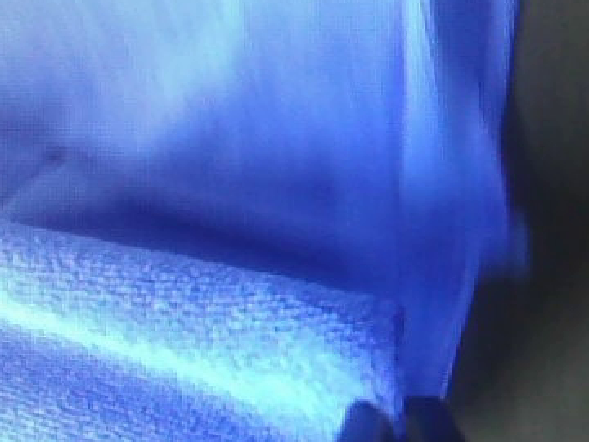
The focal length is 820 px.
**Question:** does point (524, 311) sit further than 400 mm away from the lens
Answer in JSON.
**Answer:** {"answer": false}

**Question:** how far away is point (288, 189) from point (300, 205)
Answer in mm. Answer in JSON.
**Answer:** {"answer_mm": 5}

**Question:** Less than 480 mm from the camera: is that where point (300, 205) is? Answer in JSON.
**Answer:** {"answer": true}

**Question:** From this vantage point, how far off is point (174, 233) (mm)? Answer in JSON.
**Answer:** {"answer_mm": 212}

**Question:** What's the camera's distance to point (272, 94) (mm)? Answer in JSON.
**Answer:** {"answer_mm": 196}

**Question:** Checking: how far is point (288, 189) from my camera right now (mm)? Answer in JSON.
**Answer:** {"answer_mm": 198}

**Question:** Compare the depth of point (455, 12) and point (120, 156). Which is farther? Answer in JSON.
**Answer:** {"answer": "point (120, 156)"}

